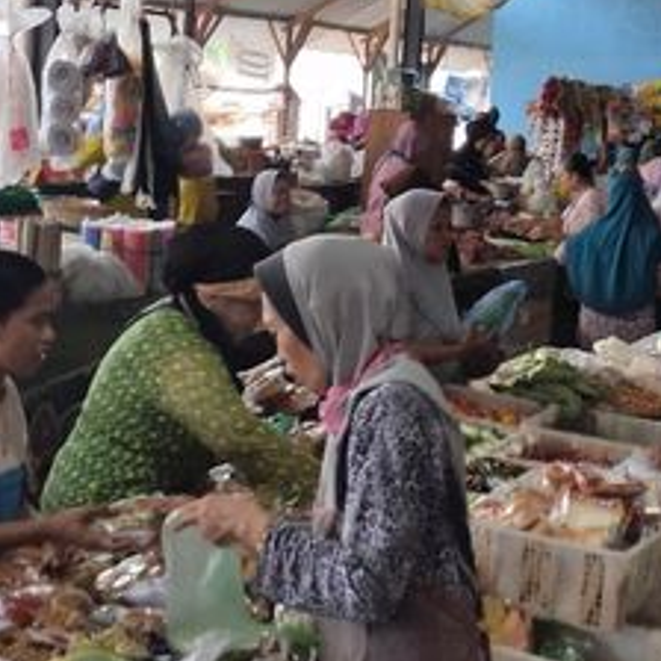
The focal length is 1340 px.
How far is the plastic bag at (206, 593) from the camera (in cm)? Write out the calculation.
Edges: (183, 525), (183, 651)
Actual size: about 23.0 cm
Size in pixels = 651 - 525 = 126 px
Distance = focal length * actual size / size in pixels = 1340 * 23.0 / 126 = 244.6 cm
